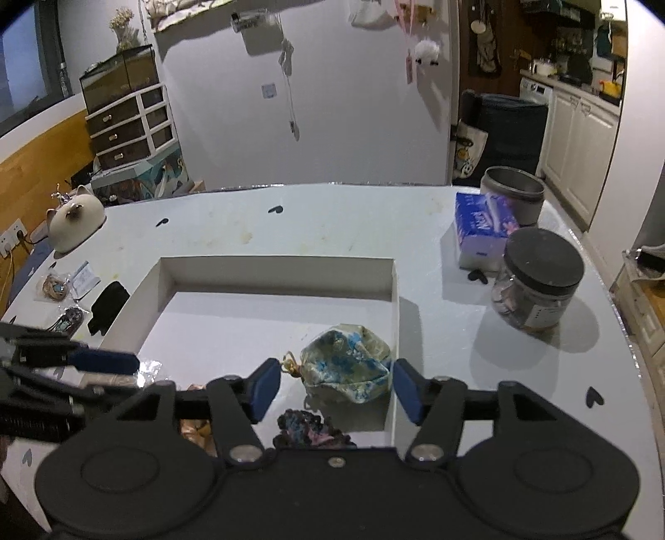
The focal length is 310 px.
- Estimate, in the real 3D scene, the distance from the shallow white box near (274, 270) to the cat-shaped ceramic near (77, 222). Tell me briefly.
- Roughly 60.5 centimetres.
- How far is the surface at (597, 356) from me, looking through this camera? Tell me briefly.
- Depth: 25.8 centimetres.
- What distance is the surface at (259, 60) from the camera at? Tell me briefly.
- It's roughly 88.7 centimetres from the lens.
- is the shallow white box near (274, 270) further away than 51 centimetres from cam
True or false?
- False.
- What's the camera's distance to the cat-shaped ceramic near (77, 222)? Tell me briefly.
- That's 53.9 centimetres.
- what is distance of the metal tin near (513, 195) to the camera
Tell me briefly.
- Roughly 40.2 centimetres.
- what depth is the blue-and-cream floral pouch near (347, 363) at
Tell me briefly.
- Around 23.8 centimetres.
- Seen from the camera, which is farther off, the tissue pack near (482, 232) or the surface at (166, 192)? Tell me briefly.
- The surface at (166, 192) is more distant.
